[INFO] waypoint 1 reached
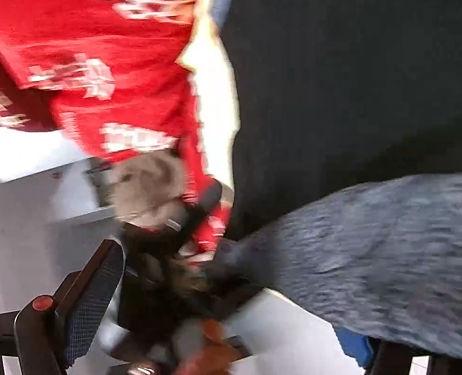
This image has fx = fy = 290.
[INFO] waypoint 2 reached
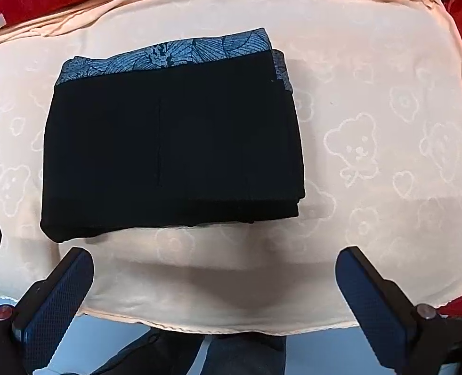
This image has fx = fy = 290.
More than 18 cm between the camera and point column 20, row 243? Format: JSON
{"result": true}
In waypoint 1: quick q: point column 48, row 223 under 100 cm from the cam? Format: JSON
{"result": false}
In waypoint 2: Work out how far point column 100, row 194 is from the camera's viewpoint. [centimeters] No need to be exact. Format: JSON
{"result_cm": 27}
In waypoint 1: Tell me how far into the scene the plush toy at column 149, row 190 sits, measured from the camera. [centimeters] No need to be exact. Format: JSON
{"result_cm": 125}
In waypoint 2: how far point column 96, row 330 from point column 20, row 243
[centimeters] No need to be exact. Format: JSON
{"result_cm": 57}
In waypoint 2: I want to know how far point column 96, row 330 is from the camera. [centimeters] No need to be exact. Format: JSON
{"result_cm": 77}
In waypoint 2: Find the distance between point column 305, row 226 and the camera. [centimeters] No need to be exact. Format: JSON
{"result_cm": 32}
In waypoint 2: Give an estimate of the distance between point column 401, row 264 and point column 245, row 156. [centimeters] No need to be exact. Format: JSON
{"result_cm": 24}
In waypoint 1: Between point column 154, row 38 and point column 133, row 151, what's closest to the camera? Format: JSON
{"result": "point column 154, row 38"}
